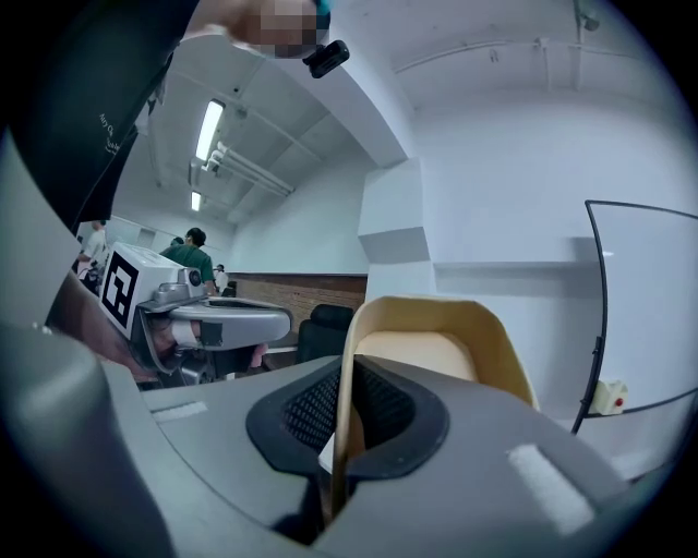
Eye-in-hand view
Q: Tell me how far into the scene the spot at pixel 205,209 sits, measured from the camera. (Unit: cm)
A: 351 centimeters
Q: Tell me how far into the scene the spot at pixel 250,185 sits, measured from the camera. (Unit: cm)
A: 272 centimeters
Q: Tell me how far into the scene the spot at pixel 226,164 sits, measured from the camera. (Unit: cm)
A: 171 centimeters
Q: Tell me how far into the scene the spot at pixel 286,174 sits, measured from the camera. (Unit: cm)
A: 237 centimeters
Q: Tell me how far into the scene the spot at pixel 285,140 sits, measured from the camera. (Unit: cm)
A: 178 centimeters
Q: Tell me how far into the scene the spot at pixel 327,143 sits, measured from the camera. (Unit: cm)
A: 177 centimeters
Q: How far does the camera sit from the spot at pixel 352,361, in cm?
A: 10 centimeters
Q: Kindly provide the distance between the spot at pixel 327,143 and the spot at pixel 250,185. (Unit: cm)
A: 193 centimeters
